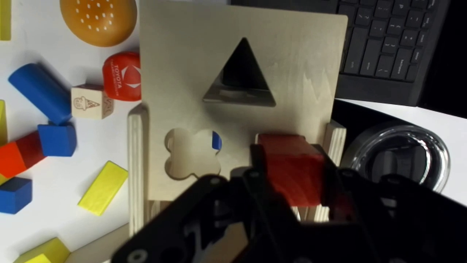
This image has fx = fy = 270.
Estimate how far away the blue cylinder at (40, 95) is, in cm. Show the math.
Actual size ≈ 3.1 cm
Edge pixels: (33, 104), (55, 80)
Size in the image = sqrt((55 - 33)^2 + (104 - 80)^2) = 33 px
Distance = focal length * actual size / size in the image = 270 * 3.1 / 33 = 25.4 cm
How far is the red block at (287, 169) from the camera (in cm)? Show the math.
Actual size ≈ 2.9 cm
Edge pixels: (267, 169), (322, 171)
Size in the image = sqrt((322 - 267)^2 + (171 - 169)^2) = 55 px
Distance = focal length * actual size / size in the image = 270 * 2.9 / 55 = 14.2 cm
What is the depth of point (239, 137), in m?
0.18
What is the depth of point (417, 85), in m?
0.30
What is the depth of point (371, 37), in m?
0.28
